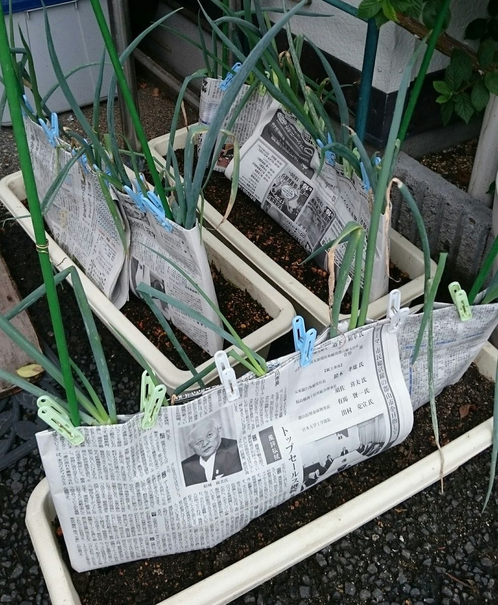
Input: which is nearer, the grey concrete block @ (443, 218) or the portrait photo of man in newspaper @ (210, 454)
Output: the portrait photo of man in newspaper
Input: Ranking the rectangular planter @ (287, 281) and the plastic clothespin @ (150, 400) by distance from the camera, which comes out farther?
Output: the rectangular planter
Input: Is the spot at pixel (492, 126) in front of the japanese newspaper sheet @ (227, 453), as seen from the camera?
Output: no
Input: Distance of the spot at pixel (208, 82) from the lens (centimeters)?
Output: 136.5 cm
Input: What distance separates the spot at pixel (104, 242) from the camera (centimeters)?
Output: 126.3 cm
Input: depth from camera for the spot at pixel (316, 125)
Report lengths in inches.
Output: 46.4 in
